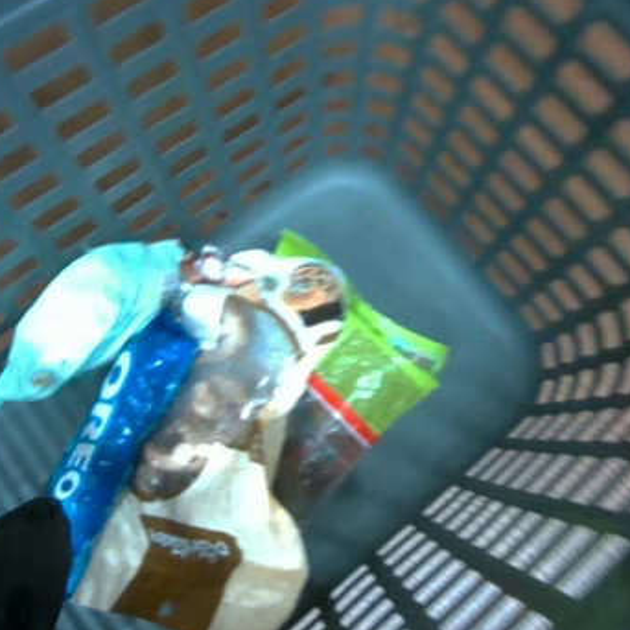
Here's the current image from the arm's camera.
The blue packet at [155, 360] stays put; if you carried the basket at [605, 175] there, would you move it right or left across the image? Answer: Left.
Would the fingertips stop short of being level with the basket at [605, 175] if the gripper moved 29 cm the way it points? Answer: No.
